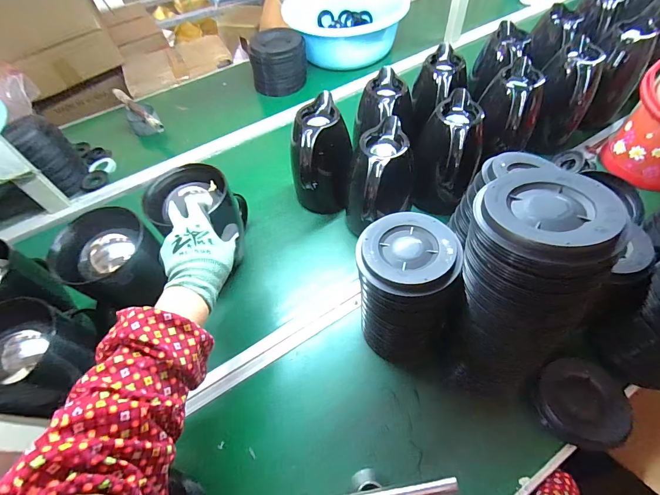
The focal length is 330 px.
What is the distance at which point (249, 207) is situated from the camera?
0.691 metres

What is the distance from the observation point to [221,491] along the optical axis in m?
0.443

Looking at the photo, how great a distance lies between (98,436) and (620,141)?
3.251ft

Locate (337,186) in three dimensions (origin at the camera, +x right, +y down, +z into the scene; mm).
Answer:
(15, -120, 656)

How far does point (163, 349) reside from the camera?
32.8 centimetres

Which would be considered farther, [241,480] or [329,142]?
[329,142]

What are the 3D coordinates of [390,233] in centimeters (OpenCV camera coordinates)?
(7.6, -1.7, 41.3)

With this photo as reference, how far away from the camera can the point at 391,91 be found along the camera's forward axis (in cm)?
63.1

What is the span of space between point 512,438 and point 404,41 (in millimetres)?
1249

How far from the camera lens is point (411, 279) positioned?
363 mm

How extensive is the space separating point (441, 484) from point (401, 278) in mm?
252

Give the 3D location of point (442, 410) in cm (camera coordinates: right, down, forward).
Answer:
(16.1, 23.4, 47.5)

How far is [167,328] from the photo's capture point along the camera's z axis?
13.54 inches

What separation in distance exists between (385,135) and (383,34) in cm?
64.3

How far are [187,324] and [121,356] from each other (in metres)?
0.064

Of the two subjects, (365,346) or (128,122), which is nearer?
(365,346)

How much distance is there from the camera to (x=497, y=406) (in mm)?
468

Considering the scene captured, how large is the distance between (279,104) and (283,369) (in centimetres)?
80.1

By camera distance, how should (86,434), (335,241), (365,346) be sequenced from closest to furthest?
(86,434), (365,346), (335,241)

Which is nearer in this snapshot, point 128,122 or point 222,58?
point 128,122

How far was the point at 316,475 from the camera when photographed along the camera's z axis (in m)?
0.457

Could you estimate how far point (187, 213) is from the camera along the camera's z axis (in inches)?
17.81

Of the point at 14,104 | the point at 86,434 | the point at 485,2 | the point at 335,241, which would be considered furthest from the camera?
the point at 485,2
